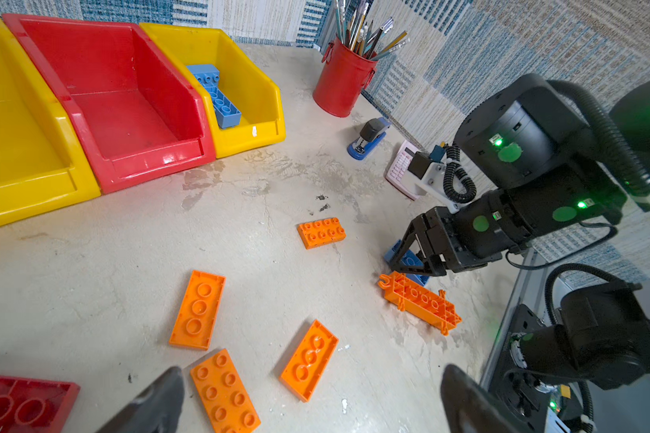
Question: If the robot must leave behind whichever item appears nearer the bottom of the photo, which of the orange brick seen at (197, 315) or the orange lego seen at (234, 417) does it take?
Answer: the orange brick

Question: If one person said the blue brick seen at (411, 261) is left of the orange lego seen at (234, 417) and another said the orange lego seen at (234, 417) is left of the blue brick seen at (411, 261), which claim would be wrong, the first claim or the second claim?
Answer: the first claim

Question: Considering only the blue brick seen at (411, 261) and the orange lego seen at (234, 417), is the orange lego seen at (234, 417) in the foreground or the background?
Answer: the foreground

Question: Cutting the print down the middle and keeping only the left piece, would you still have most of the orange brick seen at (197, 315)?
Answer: yes

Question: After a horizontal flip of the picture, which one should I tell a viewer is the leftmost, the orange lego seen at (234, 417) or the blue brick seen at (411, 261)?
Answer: the blue brick

